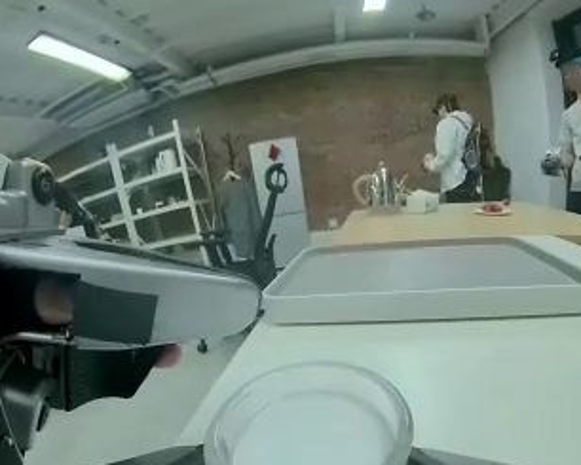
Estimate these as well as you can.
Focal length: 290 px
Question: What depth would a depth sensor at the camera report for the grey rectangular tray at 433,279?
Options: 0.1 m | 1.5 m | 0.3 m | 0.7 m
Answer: 0.3 m

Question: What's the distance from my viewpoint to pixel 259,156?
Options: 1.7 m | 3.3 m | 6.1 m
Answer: 3.3 m

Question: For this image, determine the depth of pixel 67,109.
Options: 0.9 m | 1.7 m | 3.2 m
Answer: 3.2 m

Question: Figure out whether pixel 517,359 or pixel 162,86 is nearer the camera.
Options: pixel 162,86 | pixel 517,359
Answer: pixel 517,359

